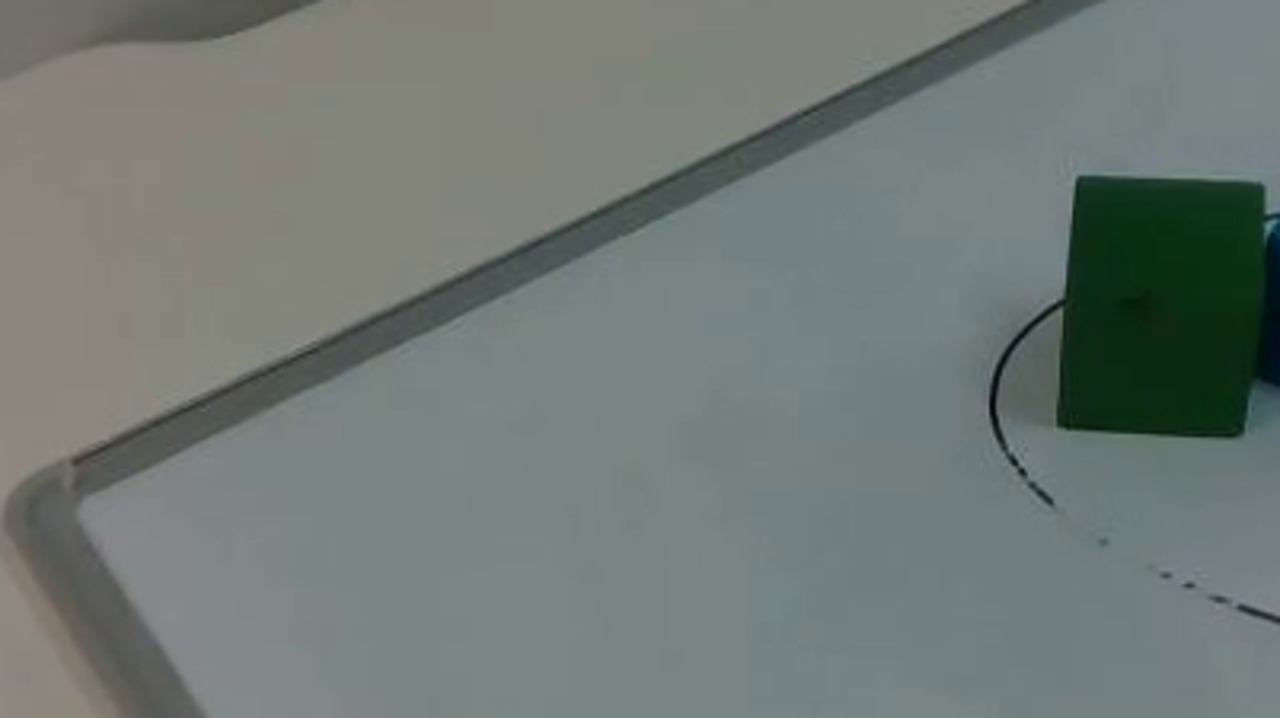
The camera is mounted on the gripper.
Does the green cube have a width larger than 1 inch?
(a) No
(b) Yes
b
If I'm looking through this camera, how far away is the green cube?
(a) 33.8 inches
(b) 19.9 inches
b
